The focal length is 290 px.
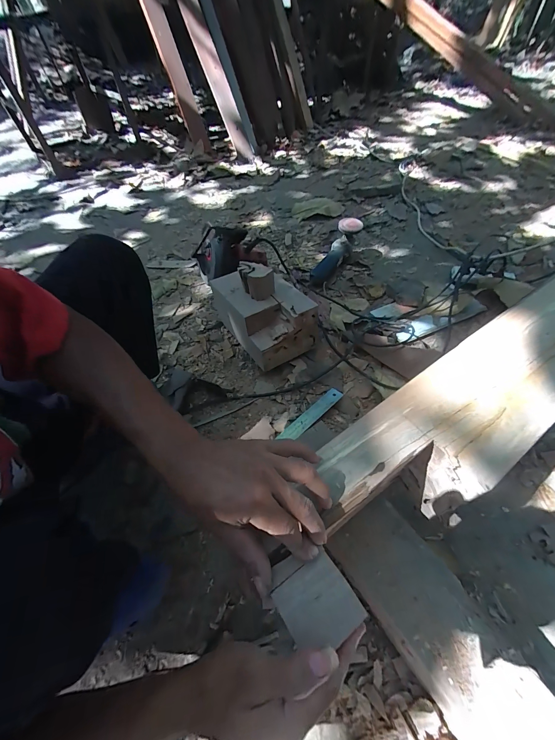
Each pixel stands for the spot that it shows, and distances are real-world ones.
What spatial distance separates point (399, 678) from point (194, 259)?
1.164 meters

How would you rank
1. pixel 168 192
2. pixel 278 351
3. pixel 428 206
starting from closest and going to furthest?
1. pixel 278 351
2. pixel 428 206
3. pixel 168 192

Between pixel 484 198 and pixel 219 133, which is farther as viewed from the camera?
pixel 219 133

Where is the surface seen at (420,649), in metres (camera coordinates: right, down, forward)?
(0.174, 0.341, 0.351)

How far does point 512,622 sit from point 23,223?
2096 millimetres

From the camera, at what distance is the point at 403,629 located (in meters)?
0.363

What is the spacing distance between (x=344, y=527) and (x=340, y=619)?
19.7cm

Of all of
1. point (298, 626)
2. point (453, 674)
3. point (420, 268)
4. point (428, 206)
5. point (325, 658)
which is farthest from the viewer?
point (428, 206)

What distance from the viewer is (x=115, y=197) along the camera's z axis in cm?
147.5

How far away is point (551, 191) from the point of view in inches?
52.51

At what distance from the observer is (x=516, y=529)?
21.44 inches

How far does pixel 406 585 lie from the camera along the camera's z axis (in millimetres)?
387

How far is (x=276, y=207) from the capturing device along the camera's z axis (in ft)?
4.380

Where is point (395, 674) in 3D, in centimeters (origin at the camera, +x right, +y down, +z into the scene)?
(17.3, 44.8, 42.4)

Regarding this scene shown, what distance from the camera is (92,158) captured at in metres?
1.757

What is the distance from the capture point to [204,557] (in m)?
0.522

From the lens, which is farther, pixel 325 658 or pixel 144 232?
pixel 144 232

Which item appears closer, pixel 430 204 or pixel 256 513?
pixel 256 513

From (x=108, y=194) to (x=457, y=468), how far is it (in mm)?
1887

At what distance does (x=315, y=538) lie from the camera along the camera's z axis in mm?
263

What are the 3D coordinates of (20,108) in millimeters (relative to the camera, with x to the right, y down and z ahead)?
(-1338, -1359, 1501)

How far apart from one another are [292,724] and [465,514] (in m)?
0.505

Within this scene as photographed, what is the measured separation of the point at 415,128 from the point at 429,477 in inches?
94.97
